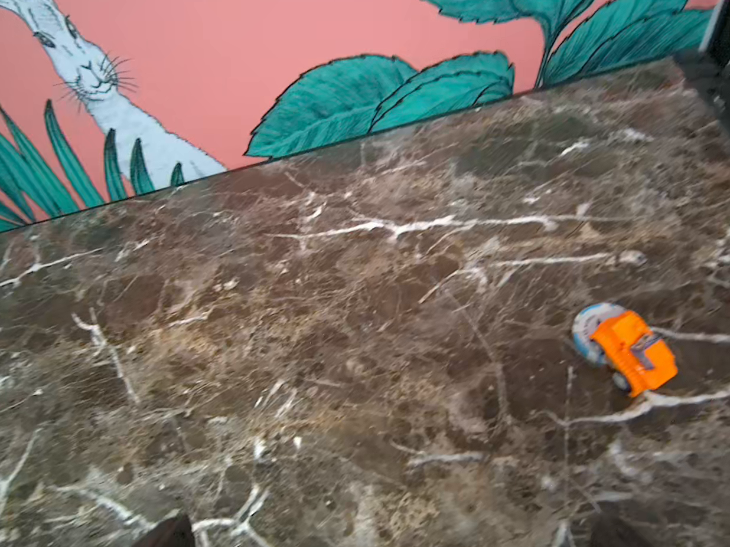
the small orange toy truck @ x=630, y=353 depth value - 22 cm
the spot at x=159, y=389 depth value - 35 cm
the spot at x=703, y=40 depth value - 42 cm
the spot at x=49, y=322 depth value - 45 cm
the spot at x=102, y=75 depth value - 48 cm
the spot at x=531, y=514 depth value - 21 cm
